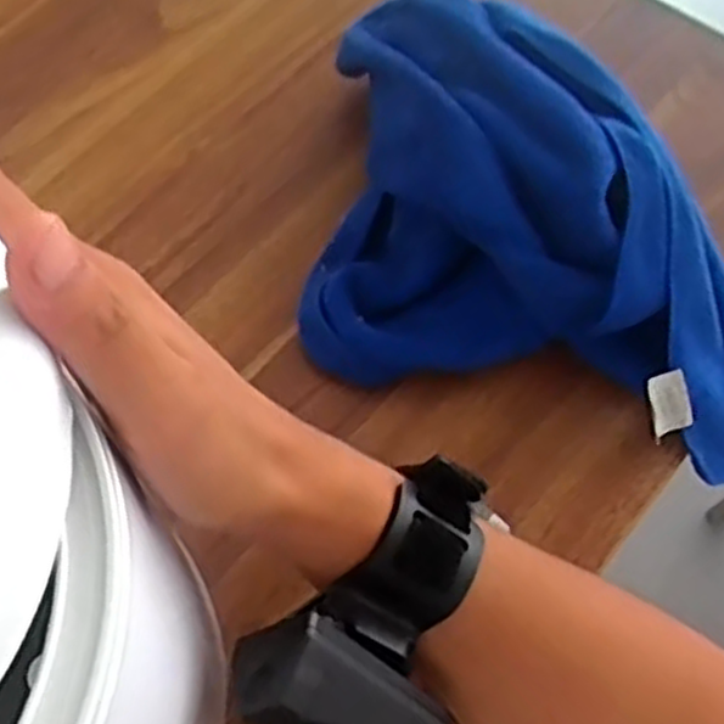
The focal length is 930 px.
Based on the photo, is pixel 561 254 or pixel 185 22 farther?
pixel 185 22

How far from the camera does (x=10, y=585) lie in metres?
0.19

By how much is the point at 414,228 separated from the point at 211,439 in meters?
0.21

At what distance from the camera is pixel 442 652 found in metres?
0.31

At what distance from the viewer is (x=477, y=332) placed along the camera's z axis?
41.5cm

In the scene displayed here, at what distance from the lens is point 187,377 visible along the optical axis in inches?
9.12

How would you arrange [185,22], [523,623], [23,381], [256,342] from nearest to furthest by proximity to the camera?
[23,381] < [523,623] < [256,342] < [185,22]

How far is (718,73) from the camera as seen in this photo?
536 mm

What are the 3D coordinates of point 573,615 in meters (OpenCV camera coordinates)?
(0.071, 0.085, 0.304)

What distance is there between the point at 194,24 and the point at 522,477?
327 millimetres

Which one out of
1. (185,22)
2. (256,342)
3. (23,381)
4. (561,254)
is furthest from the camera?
(185,22)

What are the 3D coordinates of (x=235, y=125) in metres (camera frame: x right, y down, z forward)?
(-0.066, -0.124, 0.515)

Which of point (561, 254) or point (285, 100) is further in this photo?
point (285, 100)

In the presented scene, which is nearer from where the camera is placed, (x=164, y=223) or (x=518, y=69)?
(x=518, y=69)

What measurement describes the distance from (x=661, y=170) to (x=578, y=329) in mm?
73

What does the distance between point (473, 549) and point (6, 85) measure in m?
0.38

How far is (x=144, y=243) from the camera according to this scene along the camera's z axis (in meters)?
0.47

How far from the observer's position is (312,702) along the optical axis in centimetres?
26.4

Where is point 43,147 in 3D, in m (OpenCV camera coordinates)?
(-0.162, -0.108, 0.502)

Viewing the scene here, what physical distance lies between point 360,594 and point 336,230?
218 mm

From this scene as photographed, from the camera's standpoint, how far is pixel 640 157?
1.249 feet

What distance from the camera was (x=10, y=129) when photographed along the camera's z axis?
0.51m

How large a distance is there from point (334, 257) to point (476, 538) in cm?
19.4
